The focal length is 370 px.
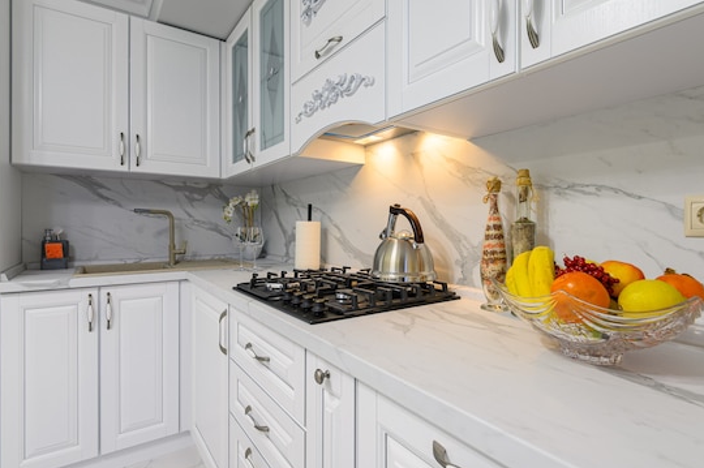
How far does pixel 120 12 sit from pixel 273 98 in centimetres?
116

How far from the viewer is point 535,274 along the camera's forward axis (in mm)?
684

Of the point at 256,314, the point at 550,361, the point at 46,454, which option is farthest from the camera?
the point at 46,454

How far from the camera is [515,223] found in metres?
0.98

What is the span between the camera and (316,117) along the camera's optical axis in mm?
1276

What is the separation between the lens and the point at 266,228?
8.59ft

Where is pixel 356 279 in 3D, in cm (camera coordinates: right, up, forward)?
(2, -16, 134)

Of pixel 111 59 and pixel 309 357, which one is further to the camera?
pixel 111 59

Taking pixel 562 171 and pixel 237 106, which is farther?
pixel 237 106

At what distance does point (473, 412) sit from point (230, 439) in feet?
3.89

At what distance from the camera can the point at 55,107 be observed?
5.95 ft

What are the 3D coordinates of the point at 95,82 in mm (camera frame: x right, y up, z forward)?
(-1240, 737, 1888)

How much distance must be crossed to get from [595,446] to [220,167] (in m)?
2.21

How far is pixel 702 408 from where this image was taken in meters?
0.44

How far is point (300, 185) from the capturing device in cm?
220

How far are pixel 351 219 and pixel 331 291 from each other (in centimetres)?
62

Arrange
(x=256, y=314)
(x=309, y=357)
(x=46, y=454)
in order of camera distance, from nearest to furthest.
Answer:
1. (x=309, y=357)
2. (x=256, y=314)
3. (x=46, y=454)

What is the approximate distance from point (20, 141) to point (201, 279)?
1.02 metres

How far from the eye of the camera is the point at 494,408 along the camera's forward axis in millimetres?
458

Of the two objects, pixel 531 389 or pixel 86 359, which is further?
pixel 86 359

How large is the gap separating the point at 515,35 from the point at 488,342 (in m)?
0.58

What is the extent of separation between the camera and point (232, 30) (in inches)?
82.5

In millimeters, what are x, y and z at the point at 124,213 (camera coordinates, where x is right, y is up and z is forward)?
(-1338, 124, 2295)
